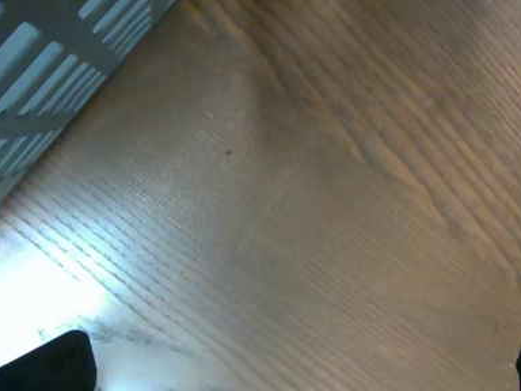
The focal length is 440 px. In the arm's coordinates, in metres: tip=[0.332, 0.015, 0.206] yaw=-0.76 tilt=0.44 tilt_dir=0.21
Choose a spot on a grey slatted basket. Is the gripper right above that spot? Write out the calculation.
Grey slatted basket: at (3, 33)
Where the gripper would land: (221, 220)
Gap right in the picture ≈ -0.067 m
Gap up in the picture ≈ 0.074 m
Picture right, in the arm's axes = (cos(yaw), sin(yaw)) = (cos(-0.76), sin(-0.76)) = (0.725, -0.689)
Picture up, in the arm's axes = (-sin(yaw), cos(yaw)) = (0.689, 0.725)
Move = gap right × picture right + gap up × picture up = -0.067 × (0.725, -0.689) + 0.074 × (0.689, 0.725) = (0.002, 0.100) m
New position = tip + move = (0.332, 0.015) + (0.002, 0.100) = (0.334, 0.115) m
Distance to move = √(0.002² + 0.100²) = 0.100 m
Lined up (within 0.02 m)? 0.100 ≥ 0.02, so no
